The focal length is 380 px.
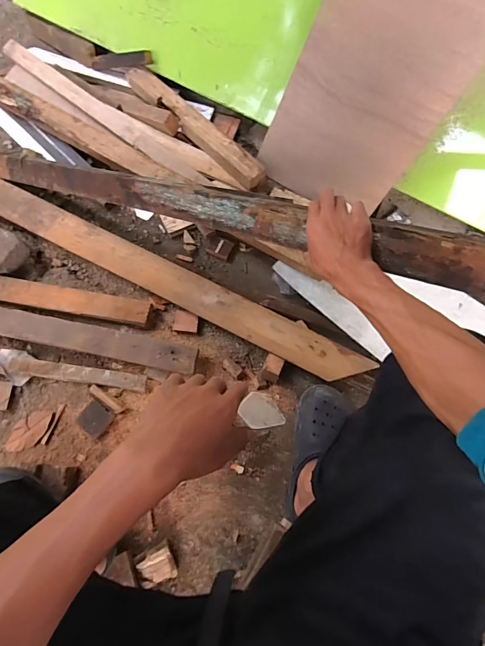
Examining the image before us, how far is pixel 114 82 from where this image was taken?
40.64 inches

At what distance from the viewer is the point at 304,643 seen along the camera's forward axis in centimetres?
40.2

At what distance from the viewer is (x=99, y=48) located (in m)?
1.060

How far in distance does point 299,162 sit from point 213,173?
226 mm

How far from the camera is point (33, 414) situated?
0.834 metres

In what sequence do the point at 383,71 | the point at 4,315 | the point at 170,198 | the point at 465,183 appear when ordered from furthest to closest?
1. the point at 465,183
2. the point at 4,315
3. the point at 383,71
4. the point at 170,198

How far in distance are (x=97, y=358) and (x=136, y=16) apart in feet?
3.005

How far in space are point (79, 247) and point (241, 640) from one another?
0.809 meters

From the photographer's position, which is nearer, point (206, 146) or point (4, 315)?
point (4, 315)

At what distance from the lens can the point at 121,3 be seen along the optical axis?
3.184 feet

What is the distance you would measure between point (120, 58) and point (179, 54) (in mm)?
196

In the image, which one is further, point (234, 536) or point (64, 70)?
point (64, 70)

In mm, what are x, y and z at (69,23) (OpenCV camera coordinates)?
(-515, -891, 1054)

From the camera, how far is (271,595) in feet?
1.452

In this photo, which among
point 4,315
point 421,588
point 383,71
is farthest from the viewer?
point 4,315

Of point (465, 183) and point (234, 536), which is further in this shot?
point (465, 183)

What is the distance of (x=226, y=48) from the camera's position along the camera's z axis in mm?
937

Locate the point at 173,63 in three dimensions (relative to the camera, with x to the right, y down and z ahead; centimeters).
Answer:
(-19.2, -71.0, 98.9)

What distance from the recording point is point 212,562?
76.7 centimetres

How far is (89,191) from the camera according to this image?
30.64 inches

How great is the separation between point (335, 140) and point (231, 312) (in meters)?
0.476

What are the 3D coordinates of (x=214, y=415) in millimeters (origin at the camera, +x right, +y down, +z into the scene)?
(-27, 83, 353)

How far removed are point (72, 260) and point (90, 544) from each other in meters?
0.825
